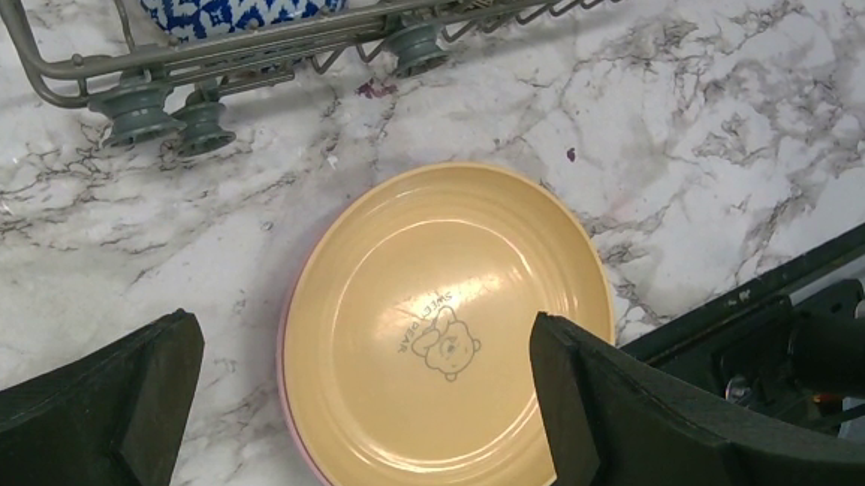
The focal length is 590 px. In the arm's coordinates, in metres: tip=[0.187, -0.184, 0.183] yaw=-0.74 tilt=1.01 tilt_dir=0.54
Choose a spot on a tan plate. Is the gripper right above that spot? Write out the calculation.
Tan plate: at (421, 293)
Spot straight below the gripper: (241, 314)
Gap right in the image ≈ 0.098 m
Gap up in the image ≈ 0.011 m
Image right, in the arm's axes = (cos(yaw), sin(yaw)) = (cos(-0.74), sin(-0.74)) = (0.738, -0.674)
Image up, in the arm's axes = (-sin(yaw), cos(yaw)) = (0.674, 0.738)
Move = gap right × image right + gap up × image up = 0.098 × (0.738, -0.674) + 0.011 × (0.674, 0.738) = (0.080, -0.058) m
New position = tip + move = (0.187, -0.184) + (0.080, -0.058) = (0.267, -0.242) m
Distance to move = √(0.080² + (-0.058)²) = 0.099 m
Lined up (within 0.02 m)? 0.099 ≥ 0.02, so no
